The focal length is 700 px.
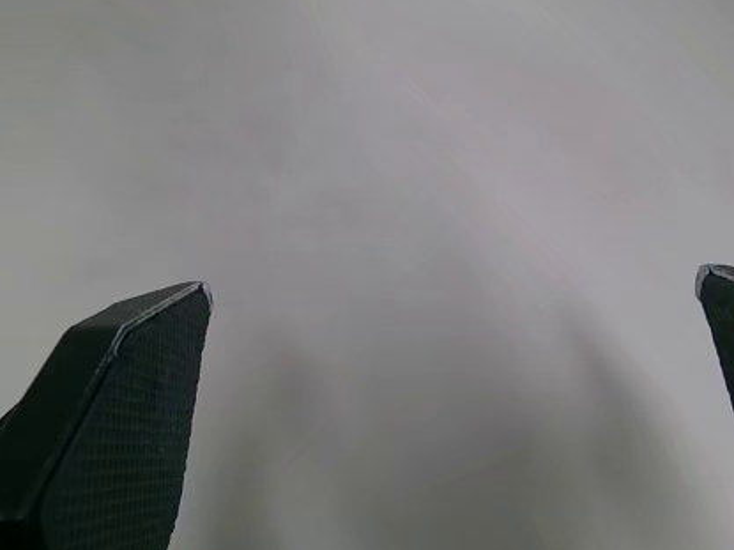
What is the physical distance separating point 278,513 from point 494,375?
0.198ft

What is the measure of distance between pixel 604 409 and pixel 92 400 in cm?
12.7

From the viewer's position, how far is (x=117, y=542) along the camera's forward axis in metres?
0.070

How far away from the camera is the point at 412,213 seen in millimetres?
188

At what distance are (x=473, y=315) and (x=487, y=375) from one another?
17 mm

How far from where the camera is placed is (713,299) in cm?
9.8

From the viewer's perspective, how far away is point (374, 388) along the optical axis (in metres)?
0.151

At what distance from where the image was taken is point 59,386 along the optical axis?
68 mm

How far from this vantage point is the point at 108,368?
0.071 metres

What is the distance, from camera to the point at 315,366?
5.84 inches

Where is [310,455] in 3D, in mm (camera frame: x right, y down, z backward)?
(-11, 35, -138)

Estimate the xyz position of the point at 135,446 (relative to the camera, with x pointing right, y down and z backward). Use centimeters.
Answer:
(-2.5, 1.8, -7.5)

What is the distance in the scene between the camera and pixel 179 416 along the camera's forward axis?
9.0 centimetres

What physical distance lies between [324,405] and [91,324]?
0.073m

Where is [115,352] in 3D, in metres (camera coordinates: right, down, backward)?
(-0.026, 0.008, -0.073)

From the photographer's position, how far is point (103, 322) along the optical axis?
0.078 m
